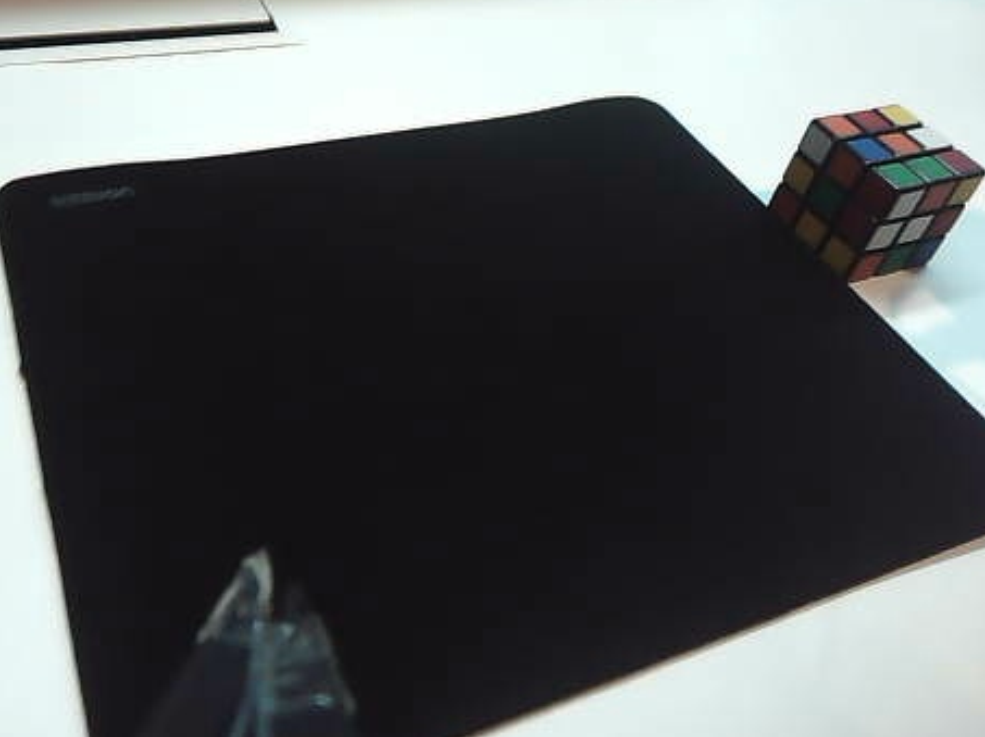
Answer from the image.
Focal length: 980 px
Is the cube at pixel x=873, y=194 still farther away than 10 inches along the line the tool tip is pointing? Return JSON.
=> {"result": true}
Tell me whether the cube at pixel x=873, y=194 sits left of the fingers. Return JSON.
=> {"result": false}
